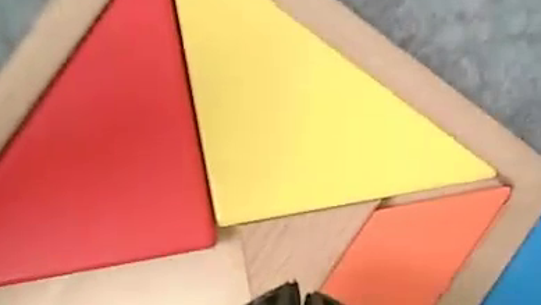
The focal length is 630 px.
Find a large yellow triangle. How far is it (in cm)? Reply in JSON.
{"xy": [299, 107], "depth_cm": 14.8}
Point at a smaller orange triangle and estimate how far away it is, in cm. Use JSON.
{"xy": [416, 262], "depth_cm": 15.2}
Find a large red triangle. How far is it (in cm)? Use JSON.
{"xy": [91, 178], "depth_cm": 14.2}
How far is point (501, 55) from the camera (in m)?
0.162
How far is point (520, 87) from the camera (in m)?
0.163
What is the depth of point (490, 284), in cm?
15.5
